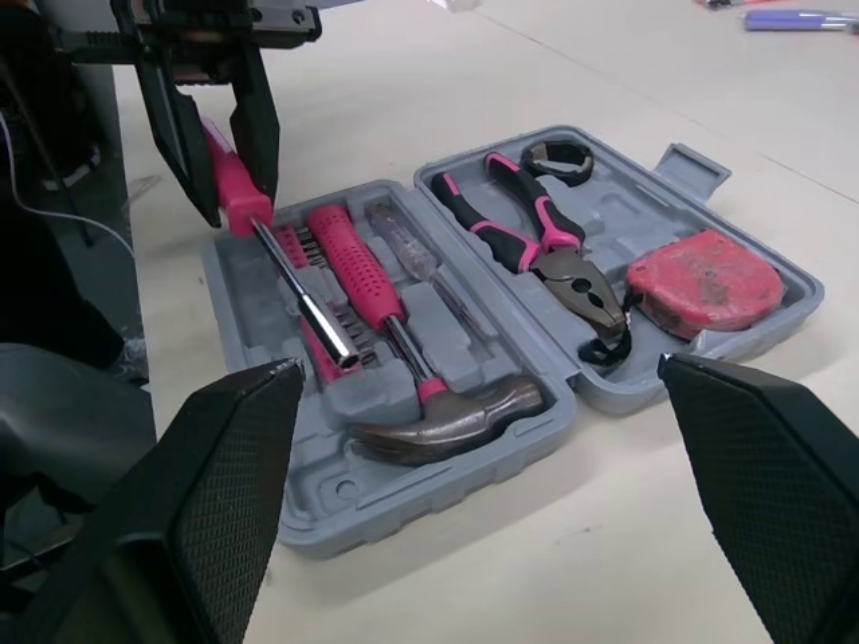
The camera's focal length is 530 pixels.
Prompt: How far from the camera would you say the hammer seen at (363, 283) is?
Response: 26.0 cm

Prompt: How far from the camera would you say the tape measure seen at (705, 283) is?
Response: 23.7 cm

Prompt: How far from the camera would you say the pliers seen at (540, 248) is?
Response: 27.7 cm

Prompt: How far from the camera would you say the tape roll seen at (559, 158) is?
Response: 34.9 cm

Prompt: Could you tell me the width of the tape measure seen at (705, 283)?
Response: 6.2 cm

